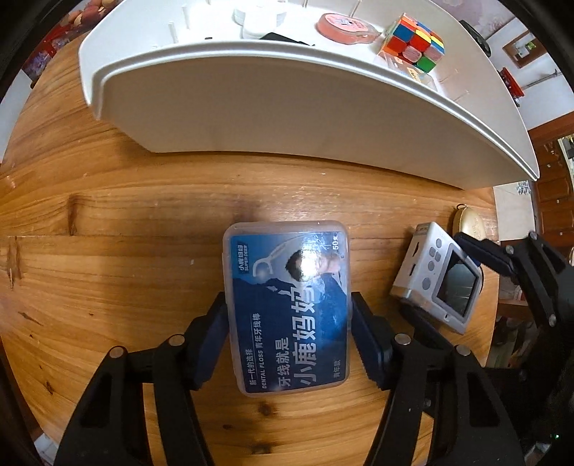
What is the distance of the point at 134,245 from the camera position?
110 mm

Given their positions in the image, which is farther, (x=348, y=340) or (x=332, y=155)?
(x=332, y=155)

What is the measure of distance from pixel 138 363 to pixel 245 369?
0.161ft

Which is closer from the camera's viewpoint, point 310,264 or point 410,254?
point 310,264

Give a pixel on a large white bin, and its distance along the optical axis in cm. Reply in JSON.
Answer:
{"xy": [287, 118], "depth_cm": 8.3}

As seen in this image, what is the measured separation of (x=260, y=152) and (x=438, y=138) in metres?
0.098

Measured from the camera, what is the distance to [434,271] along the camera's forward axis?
0.117 meters

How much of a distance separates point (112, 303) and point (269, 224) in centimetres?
11.5

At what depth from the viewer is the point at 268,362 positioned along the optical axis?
90 mm

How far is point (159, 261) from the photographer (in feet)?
0.369

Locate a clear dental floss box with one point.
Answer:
(288, 305)

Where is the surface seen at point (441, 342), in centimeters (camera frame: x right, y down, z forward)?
(9.0, 6.0, 9.6)

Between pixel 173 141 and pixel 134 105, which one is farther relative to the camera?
pixel 173 141

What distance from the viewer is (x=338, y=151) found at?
117mm

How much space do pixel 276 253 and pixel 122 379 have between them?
0.081m

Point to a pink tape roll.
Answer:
(344,26)

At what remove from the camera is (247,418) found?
0.372 ft

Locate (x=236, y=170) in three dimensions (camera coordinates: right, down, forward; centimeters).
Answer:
(-3.0, -4.1, 12.4)

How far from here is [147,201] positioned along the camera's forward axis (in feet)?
0.371

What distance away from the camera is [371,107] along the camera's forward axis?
69 mm
